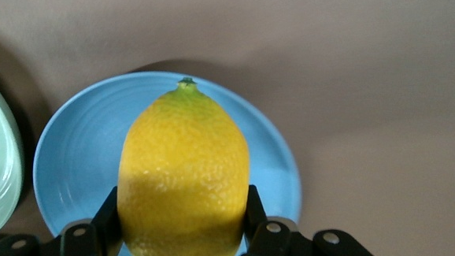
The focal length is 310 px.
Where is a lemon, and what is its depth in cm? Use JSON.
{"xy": [183, 181], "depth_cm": 11.6}
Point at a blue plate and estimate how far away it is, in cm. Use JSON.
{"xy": [79, 147], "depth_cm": 22.7}
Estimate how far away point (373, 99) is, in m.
0.210
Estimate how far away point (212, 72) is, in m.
0.212
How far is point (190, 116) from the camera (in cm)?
12.7
